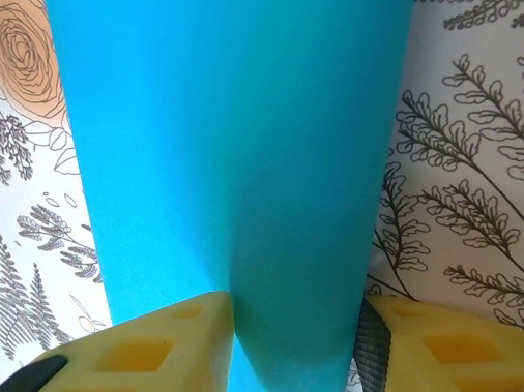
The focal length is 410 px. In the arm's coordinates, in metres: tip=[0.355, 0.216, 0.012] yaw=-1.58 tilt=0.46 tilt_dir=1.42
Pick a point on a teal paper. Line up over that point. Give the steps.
Teal paper: pixel (231, 37)
Where the gripper would land: (300, 307)
Gap right in the picture ≈ -0.012 m
Gap up in the picture ≈ 0.060 m
Picture right, in the arm's axes = (cos(yaw), sin(yaw)) = (cos(-1.58), sin(-1.58)) = (-0.009, -1.000)
Picture up, in the arm's axes = (-sin(yaw), cos(yaw)) = (1.000, -0.009)
Move = gap right × picture right + gap up × picture up = -0.012 × (-0.009, -1.000) + 0.060 × (1.000, -0.009) = (0.060, 0.011) m
Goal = tip + move = (0.355, 0.216) + (0.060, 0.011) = (0.415, 0.227) m
Distance to move = √(0.060² + 0.011²) = 0.061 m
Lined up already (within 0.02 m)? 0.061 ≥ 0.02, so no
